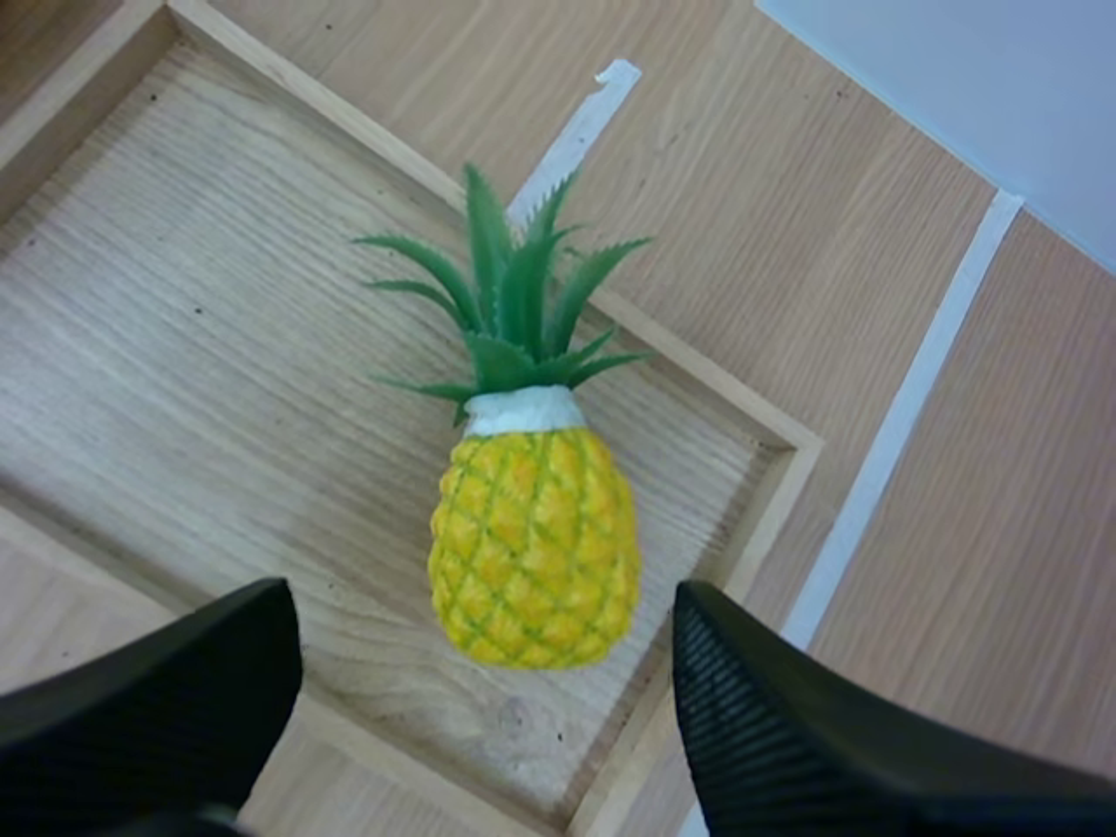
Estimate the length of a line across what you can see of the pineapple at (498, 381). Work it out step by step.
True size ≈ 11.6 cm
Endpoints: (493, 662), (502, 211)
Size in the image = √((502 - 493)² + (662 - 211)²) = 451 px
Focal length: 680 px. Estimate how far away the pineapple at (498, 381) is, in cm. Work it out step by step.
Depth = focal length × true size / size in the image = 680 × 11.6 / 451 = 17.5 cm
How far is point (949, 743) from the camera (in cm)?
6.3
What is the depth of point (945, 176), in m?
0.282
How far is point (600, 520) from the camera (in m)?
0.168
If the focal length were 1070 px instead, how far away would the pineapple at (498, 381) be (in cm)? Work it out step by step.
Depth = focal length × true size / size in the image = 1070 × 11.6 / 451 = 27.5 cm
